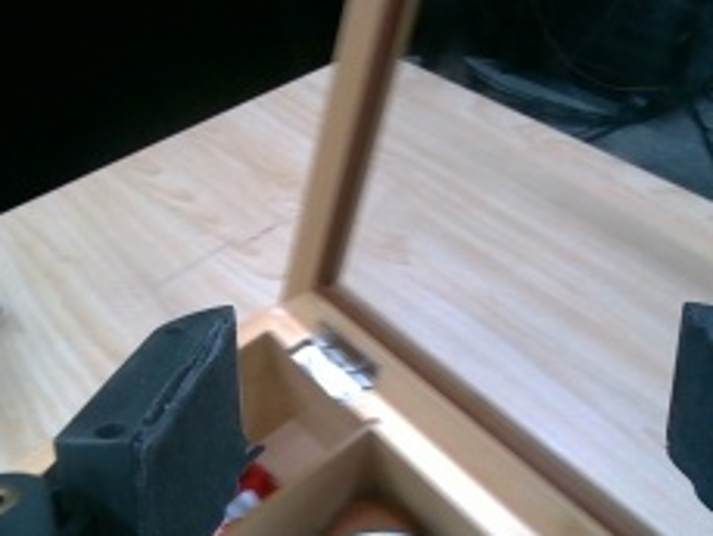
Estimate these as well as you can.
| pixel (325, 472) depth value | 24.5 cm |
| straight-line distance pixel (66, 135) to pixel (175, 76) | 23.1 cm |
| lens-to-pixel (465, 469) distance | 23.2 cm |
| pixel (384, 107) distance from lens | 25.9 cm |
| pixel (175, 76) distance to camera | 134.1 cm |
| straight-line distance pixel (325, 472) to pixel (203, 23) | 124.5 cm |
| Distance (pixel (384, 107), pixel (465, 469)) | 13.6 cm |
